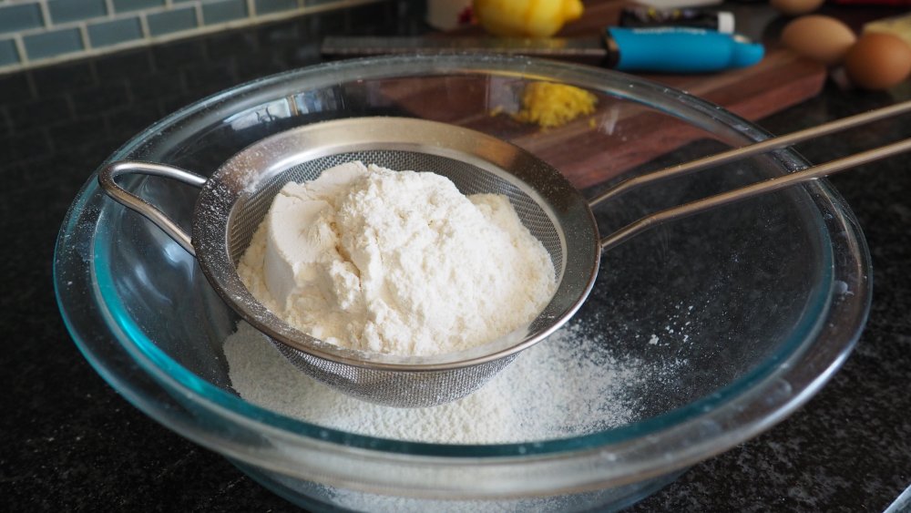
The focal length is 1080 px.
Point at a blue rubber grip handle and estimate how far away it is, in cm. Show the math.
Pixel: (680, 50)
Edge pixels: (609, 45), (763, 54)
Size in the image = √((763 − 609)² + (54 − 45)²) = 154 px
Physical size ≈ 9.5 cm
Distance = focal length × physical size / size in the image = 1080 × 9.5 / 154 = 66.6 cm
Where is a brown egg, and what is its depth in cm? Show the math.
Pixel: (818, 38)
Edge pixels: (782, 32), (853, 44)
Size in the image = √((853 − 782)² + (44 − 32)²) = 72 px
Physical size ≈ 4.8 cm
Distance = focal length × physical size / size in the image = 1080 × 4.8 / 72 = 72.0 cm
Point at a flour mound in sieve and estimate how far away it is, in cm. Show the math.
Pixel: (396, 263)
Edge pixels: (251, 247), (555, 282)
Size in the image = √((555 − 251)² + (282 − 247)²) = 306 px
Physical size ≈ 11.8 cm
Distance = focal length × physical size / size in the image = 1080 × 11.8 / 306 = 41.6 cm
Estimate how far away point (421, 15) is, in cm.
82.4
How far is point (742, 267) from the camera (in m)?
0.464
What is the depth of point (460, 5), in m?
0.774
